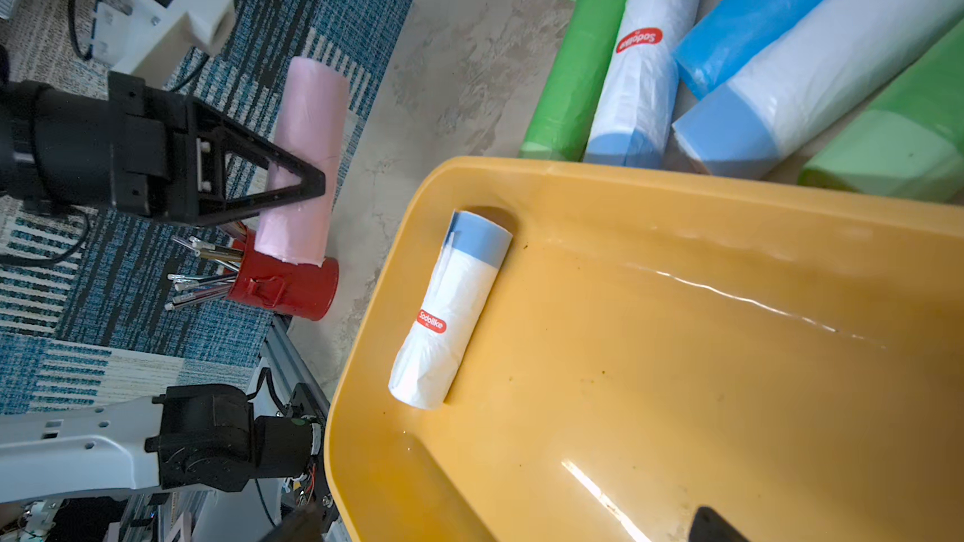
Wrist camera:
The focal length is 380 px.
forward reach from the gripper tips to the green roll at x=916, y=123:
8.8 cm
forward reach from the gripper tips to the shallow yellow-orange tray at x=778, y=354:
9.0 cm
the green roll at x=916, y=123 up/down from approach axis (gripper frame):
Up by 8.5 cm
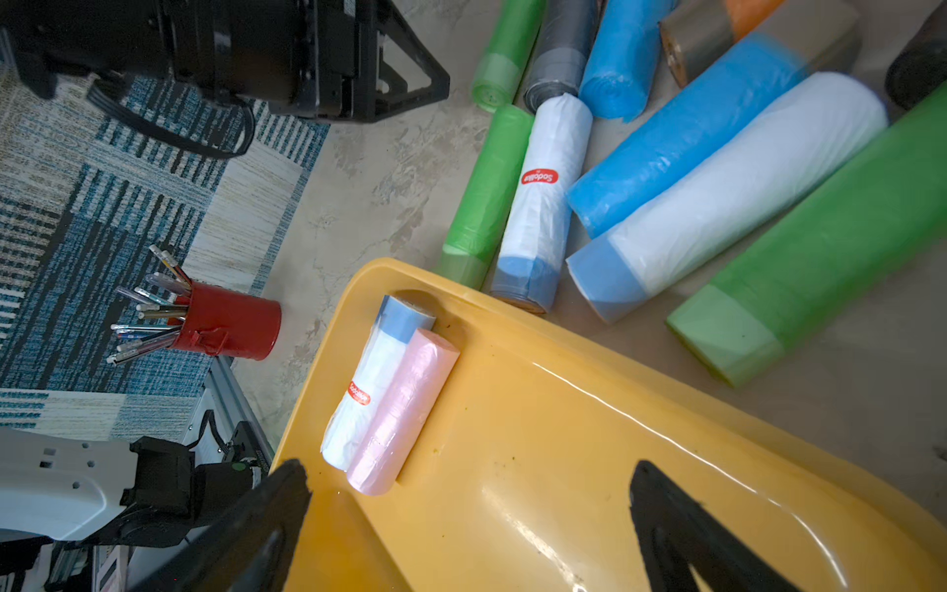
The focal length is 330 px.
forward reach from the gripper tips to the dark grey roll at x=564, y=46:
25.7 cm
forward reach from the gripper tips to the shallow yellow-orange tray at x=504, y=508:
8.3 cm
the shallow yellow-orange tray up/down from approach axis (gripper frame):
Down by 14.2 cm
